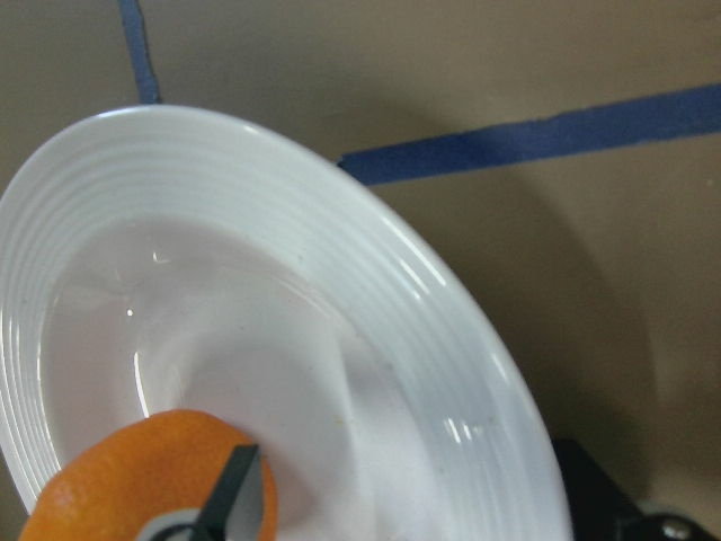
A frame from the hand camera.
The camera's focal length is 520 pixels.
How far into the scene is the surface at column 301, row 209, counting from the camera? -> Its depth is about 12.2 cm.
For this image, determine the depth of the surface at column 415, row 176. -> The depth is 14.1 cm.
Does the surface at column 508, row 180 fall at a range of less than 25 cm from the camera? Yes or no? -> Yes
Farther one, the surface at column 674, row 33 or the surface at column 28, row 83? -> The surface at column 28, row 83.
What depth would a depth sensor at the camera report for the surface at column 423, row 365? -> About 11.8 cm.
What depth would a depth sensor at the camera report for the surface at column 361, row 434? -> I'd estimate 16.1 cm.
